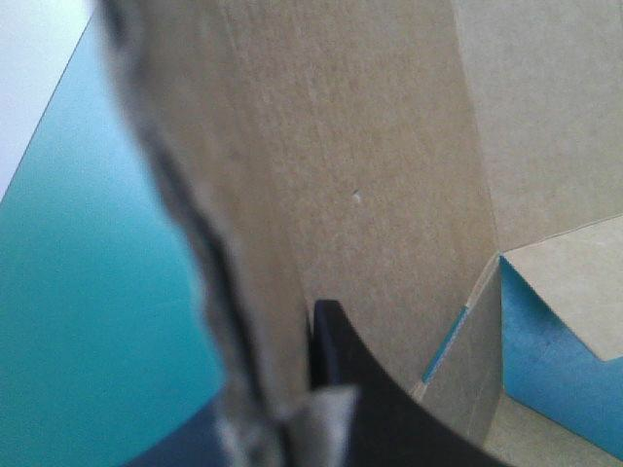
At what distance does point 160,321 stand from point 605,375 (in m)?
0.340

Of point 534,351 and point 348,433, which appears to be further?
point 534,351

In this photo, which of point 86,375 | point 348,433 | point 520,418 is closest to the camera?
point 348,433

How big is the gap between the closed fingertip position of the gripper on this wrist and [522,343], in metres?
0.262

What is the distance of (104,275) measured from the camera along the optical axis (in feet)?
1.473

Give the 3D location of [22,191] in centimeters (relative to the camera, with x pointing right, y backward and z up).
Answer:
(-29.0, -49.5, 1.9)

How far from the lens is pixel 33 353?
462 millimetres

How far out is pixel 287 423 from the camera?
2.72 inches

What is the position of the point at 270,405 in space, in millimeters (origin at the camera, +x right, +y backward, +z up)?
(-6, -73, -30)

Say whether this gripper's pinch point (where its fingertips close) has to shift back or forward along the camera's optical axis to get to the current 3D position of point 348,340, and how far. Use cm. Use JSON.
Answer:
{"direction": "back", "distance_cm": 2.5}

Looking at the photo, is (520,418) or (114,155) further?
(114,155)

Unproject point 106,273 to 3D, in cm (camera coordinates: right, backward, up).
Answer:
(-18.6, -44.9, -6.0)

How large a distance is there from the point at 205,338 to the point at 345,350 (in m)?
0.341

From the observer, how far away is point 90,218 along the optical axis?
0.464 m

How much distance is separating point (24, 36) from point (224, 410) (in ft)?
1.912

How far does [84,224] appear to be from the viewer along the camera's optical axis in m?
0.465

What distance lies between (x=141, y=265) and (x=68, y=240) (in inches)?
3.44

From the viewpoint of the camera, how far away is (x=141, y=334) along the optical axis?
42.8 centimetres

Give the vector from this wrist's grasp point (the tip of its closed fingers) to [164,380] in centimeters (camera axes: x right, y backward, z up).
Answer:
(-12.4, -29.5, -11.6)

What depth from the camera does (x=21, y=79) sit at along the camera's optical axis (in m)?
0.519

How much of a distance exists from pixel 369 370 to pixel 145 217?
15.53 inches

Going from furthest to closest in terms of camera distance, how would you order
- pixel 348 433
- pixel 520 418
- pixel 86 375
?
pixel 86 375 > pixel 520 418 > pixel 348 433

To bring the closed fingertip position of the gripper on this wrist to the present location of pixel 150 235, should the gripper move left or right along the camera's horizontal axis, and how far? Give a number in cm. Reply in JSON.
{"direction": "left", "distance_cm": 14.5}

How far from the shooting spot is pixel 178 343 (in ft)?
1.363

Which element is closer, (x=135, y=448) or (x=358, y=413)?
(x=358, y=413)

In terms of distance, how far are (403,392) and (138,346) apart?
39.7 cm

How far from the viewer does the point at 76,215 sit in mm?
469
